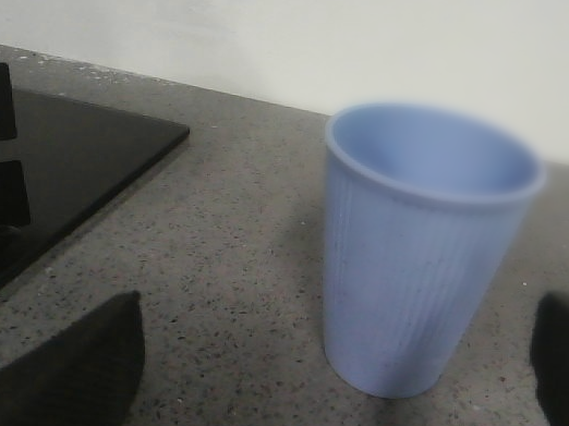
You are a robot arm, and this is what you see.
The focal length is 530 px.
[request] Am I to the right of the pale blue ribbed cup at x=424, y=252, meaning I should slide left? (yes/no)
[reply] no
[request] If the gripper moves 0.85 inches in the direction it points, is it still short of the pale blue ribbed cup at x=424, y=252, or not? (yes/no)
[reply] yes
